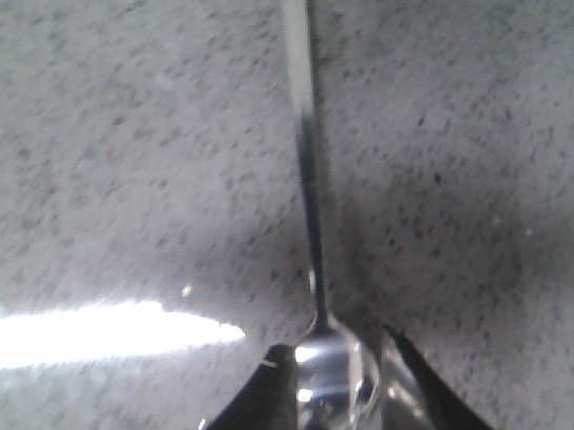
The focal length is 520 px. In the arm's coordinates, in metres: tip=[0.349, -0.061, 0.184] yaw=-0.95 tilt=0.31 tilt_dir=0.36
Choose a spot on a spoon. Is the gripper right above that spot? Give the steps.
Spoon: at (337, 367)
Where the gripper would land: (329, 317)
Offset right in the image ≈ 0.002 m
Offset up in the image ≈ -0.018 m
Image right, in the arm's axes = (cos(yaw), sin(yaw)) = (cos(-0.95), sin(-0.95)) = (0.582, -0.813)
Image up, in the arm's axes = (-sin(yaw), cos(yaw)) = (0.813, 0.582)
Move = offset right × image right + offset up × image up = 0.002 × (0.582, -0.813) + (-0.018) × (0.813, 0.582) = (-0.013, -0.012) m
Target = tip + move = (0.349, -0.061) + (-0.013, -0.012) = (0.336, -0.073) m
Distance to move = √((-0.013)² + (-0.012)²) = 0.018 m
Lined up (within 0.02 m)? 0.018 < 0.02, so yes
